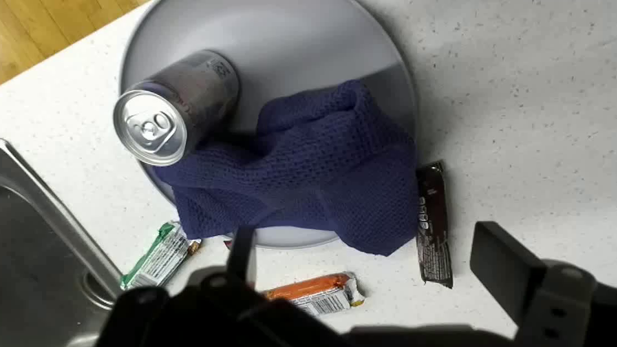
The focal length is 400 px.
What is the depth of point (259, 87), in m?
0.347
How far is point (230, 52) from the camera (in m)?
0.335
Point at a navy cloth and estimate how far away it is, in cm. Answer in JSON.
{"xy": [318, 174], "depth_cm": 27.5}
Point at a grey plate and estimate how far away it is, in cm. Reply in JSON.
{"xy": [300, 46], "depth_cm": 32.1}
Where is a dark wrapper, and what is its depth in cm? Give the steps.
Location: (432, 246)
Edge pixels: (418, 227), (447, 224)
Apparent size = sqrt((447 - 418)**2 + (227 - 224)**2) = 29 px
Real size ~ 2.6 cm
Depth = focal length * real size / apparent size = 400 * 2.6 / 29 = 35.9 cm
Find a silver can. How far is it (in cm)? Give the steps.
Location: (173, 106)
Edge pixels: (153, 75), (203, 137)
Apparent size = sqrt((203 - 153)**2 + (137 - 75)**2) = 80 px
Real size ~ 5.2 cm
Depth = focal length * real size / apparent size = 400 * 5.2 / 80 = 26.0 cm
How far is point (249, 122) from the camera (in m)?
0.367
